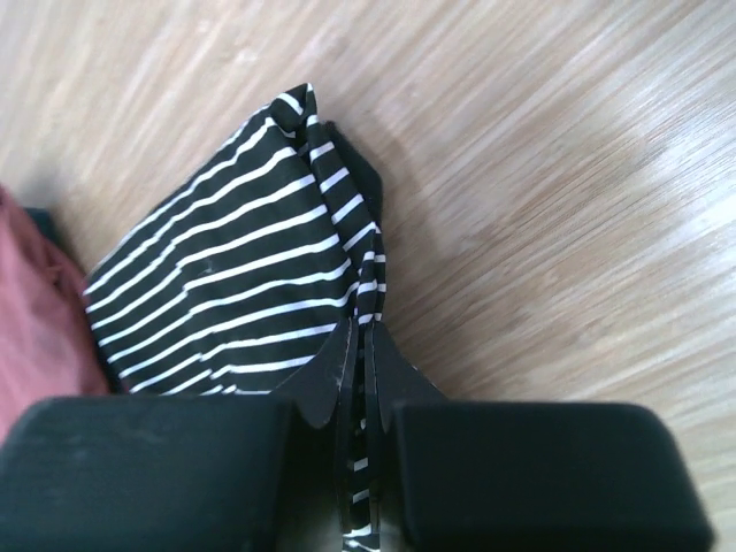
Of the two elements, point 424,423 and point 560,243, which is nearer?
point 424,423

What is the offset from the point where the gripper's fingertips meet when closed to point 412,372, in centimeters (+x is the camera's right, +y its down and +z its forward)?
(1.2, 0.3, -5.3)

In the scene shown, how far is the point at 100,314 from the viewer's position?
0.244 m

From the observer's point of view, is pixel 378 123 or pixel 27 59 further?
pixel 27 59

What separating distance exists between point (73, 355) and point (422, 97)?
0.239 metres

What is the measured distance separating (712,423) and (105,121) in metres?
0.304

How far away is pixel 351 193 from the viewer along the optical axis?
159mm

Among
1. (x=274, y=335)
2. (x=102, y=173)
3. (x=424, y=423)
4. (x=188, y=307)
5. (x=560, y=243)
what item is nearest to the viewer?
(x=424, y=423)

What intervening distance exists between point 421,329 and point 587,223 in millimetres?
74

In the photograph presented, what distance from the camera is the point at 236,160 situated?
0.573 ft

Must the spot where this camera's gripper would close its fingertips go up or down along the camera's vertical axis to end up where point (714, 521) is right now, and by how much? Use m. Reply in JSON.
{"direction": "down", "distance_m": 0.066}

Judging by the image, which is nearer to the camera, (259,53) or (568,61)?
(568,61)

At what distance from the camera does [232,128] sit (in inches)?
8.08

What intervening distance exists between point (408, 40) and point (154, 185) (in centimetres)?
15.3

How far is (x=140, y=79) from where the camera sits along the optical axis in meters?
0.224

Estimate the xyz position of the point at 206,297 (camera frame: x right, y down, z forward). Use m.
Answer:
(-0.072, 0.010, 0.199)

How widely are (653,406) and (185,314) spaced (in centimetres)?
19.4

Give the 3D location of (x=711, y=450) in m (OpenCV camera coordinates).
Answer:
(0.113, 0.058, 0.148)

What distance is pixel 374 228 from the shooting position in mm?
157

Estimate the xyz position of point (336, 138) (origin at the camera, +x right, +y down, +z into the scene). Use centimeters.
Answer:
(-1.2, -5.1, 16.8)

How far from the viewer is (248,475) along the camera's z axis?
0.031m

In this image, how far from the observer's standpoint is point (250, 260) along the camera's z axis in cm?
18.2

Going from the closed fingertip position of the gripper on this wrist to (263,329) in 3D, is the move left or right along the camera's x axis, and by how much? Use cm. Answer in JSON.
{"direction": "left", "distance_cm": 4.1}

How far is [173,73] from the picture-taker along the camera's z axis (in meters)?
0.213

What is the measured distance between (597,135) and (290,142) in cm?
10.3

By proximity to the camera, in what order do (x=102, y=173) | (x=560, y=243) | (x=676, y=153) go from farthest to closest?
(x=102, y=173)
(x=560, y=243)
(x=676, y=153)

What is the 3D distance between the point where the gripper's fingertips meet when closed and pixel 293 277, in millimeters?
39
